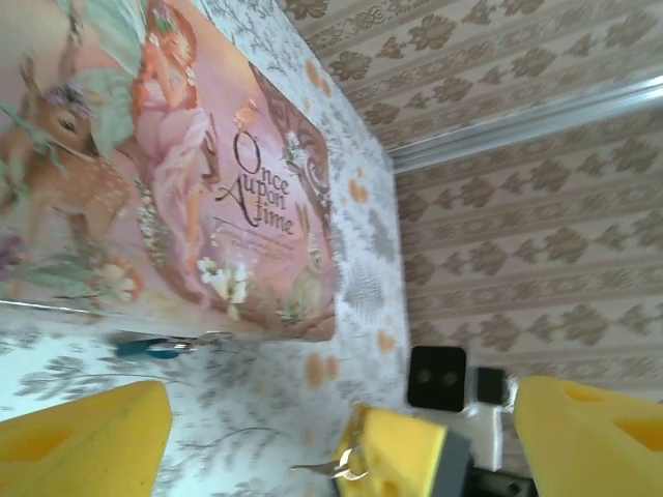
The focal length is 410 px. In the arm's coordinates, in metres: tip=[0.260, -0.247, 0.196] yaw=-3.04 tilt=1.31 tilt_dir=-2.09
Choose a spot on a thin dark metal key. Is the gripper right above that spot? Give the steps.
Thin dark metal key: pixel (342, 468)
Where the gripper would land: (78, 411)
Error right in the image ≈ 0.092 m
Error up in the image ≈ -0.019 m
Image right, in the arm's axes = (cos(yaw), sin(yaw)) = (cos(-3.04), sin(-3.04)) = (-0.995, -0.101)
Image up, in the arm's axes = (-sin(yaw), cos(yaw)) = (0.101, -0.995)
Move = error right × image right + error up × image up = 0.092 × (-0.995, -0.101) + (-0.019) × (0.101, -0.995) = (-0.093, 0.010) m
Target = tip + move = (0.260, -0.247) + (-0.093, 0.010) = (0.167, -0.237) m
Length of the move = √((-0.093)² + 0.010²) = 0.094 m
Lined up (within 0.02 m)? 0.094 ≥ 0.02, so no
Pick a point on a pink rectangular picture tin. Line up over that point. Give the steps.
Pink rectangular picture tin: pixel (207, 176)
Where the gripper would land: (78, 411)
Error right in the image ≈ 0.037 m
Error up in the image ≈ 0.117 m
Image right, in the arm's axes = (cos(yaw), sin(yaw)) = (cos(-3.04), sin(-3.04)) = (-0.995, -0.101)
Image up, in the arm's axes = (-sin(yaw), cos(yaw)) = (0.101, -0.995)
Move = error right × image right + error up × image up = 0.037 × (-0.995, -0.101) + 0.117 × (0.101, -0.995) = (-0.025, -0.120) m
Target = tip + move = (0.260, -0.247) + (-0.025, -0.120) = (0.235, -0.367) m
Length of the move = √((-0.025)² + (-0.120)²) = 0.123 m
Lined up to begin with (within 0.02 m)? 0.123 ≥ 0.02, so no
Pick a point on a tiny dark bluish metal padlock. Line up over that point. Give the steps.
Tiny dark bluish metal padlock: pixel (145, 348)
Where the gripper would land: (78, 411)
Error right in the image ≈ 0.059 m
Error up in the image ≈ 0.036 m
Image right, in the arm's axes = (cos(yaw), sin(yaw)) = (cos(-3.04), sin(-3.04)) = (-0.995, -0.101)
Image up, in the arm's axes = (-sin(yaw), cos(yaw)) = (0.101, -0.995)
Move = error right × image right + error up × image up = 0.059 × (-0.995, -0.101) + 0.036 × (0.101, -0.995) = (-0.055, -0.042) m
Target = tip + move = (0.260, -0.247) + (-0.055, -0.042) = (0.205, -0.289) m
Length of the move = √((-0.055)² + (-0.042)²) = 0.069 m
Lined up to begin with (within 0.02 m)? 0.069 ≥ 0.02, so no
